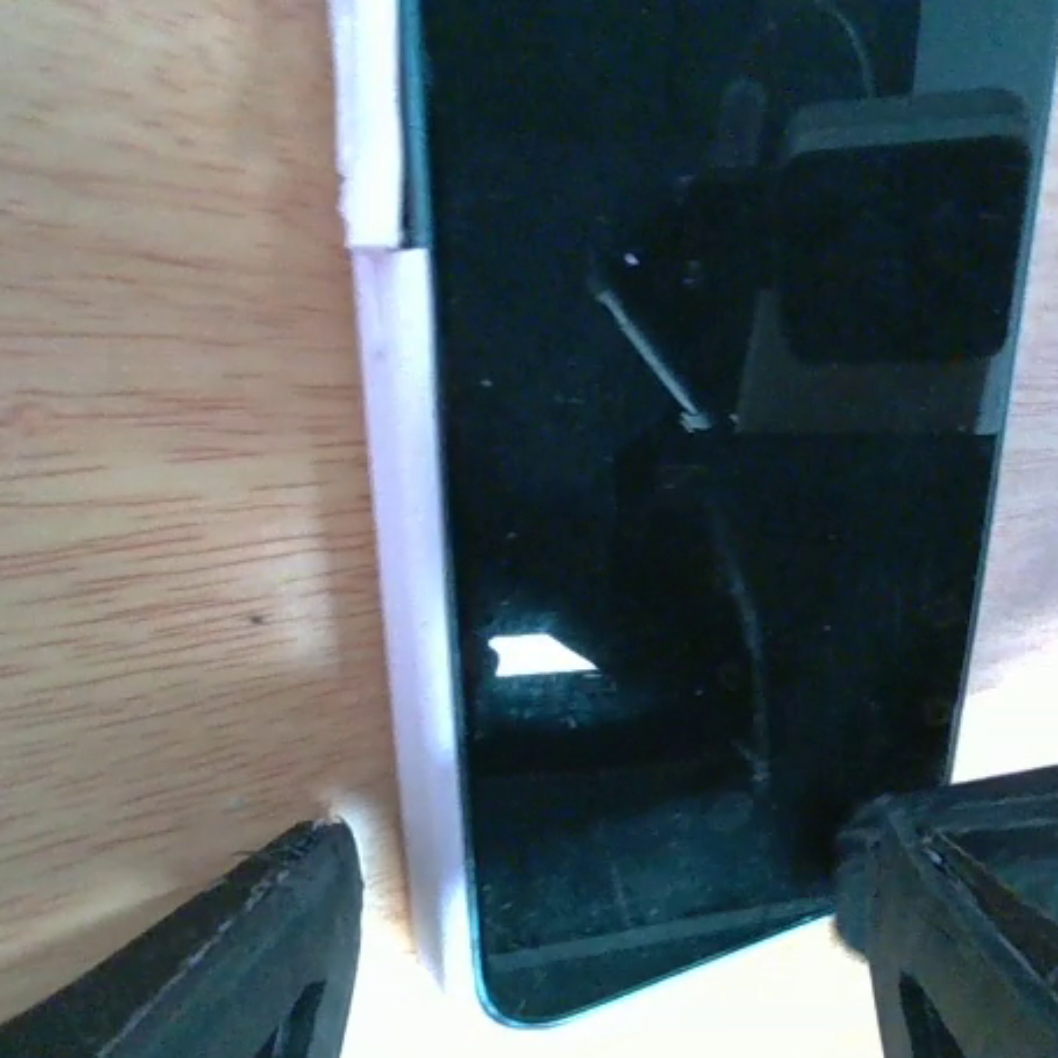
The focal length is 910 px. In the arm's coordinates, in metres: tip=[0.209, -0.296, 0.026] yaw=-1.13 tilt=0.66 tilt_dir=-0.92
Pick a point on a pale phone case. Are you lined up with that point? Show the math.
Pale phone case: at (401, 580)
Spot straight below the gripper: (575, 840)
Offset right in the picture ~ -0.016 m
Offset up in the picture ~ 0.033 m
Picture right, in the arm's axes = (cos(yaw), sin(yaw)) = (cos(-1.13), sin(-1.13)) = (0.427, -0.904)
Picture up, in the arm's axes = (-sin(yaw), cos(yaw)) = (0.904, 0.427)
Move = offset right * picture right + offset up * picture up = -0.016 * (0.427, -0.904) + 0.033 * (0.904, 0.427) = (0.023, 0.029) m
Target = tip + move = (0.209, -0.296) + (0.023, 0.029) = (0.232, -0.267) m
Length of the move = sqrt(0.023**2 + 0.029**2) = 0.037 m
Lined up (within 0.02 m)? 0.037 >= 0.02, so no
